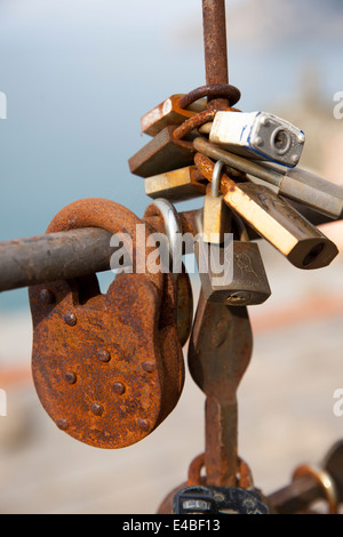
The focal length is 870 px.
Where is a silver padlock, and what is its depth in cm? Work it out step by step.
Location: (258, 136)
Edge pixels: (212, 126), (303, 146)
Span in the image = √((303 - 212)² + (146 - 126)²) = 93 px
Actual span ≈ 4.6 cm
Depth = focal length · actual span / span in the image = 870 · 4.6 / 93 = 43.0 cm
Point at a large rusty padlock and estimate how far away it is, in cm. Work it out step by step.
Location: (106, 343)
Edge pixels: (97, 199), (113, 446)
Span in the image = √((113 - 97)² + (446 - 199)²) = 248 px
Actual span ≈ 12.9 cm
Depth = focal length · actual span / span in the image = 870 · 12.9 / 248 = 45.3 cm
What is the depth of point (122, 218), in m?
0.437
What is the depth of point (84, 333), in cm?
46.1
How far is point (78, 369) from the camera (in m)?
0.468
